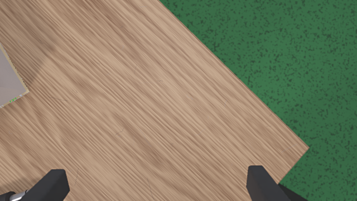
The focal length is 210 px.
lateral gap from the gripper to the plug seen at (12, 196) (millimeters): left: 118
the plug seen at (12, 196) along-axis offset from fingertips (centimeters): 5.7
